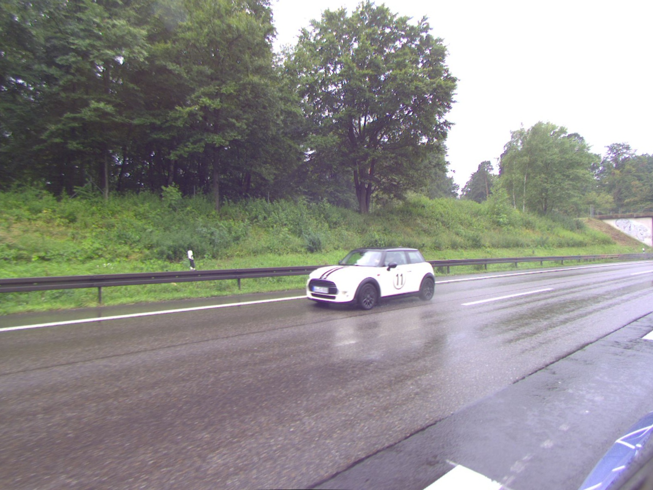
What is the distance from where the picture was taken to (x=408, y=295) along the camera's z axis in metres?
10.3

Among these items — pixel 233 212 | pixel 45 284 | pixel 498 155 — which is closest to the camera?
pixel 45 284

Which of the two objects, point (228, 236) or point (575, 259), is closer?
point (228, 236)

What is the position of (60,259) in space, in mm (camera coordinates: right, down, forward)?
(-7911, 401, 11605)

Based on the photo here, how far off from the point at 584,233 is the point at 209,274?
45.9 meters

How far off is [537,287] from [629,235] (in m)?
55.3

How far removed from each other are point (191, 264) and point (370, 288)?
7267 mm

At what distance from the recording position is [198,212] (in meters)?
18.3

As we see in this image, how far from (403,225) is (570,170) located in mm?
32563

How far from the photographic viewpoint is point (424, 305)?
392 inches

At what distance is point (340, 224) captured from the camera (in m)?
24.0

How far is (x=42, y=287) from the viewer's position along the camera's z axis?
29.4ft

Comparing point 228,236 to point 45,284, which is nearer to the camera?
point 45,284

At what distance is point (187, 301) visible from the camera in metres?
10.4

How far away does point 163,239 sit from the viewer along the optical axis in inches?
564

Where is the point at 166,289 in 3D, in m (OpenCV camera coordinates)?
(-4.76, 1.26, 11.78)

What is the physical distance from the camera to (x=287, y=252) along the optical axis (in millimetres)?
17350

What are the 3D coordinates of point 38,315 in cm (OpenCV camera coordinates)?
(-625, 146, 845)

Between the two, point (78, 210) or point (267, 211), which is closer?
point (78, 210)

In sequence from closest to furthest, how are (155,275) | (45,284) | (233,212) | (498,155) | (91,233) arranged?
(45,284), (155,275), (91,233), (233,212), (498,155)

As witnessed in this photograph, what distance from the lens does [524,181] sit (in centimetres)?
4664

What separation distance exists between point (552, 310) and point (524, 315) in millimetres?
1126

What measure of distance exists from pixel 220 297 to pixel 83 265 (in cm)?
423
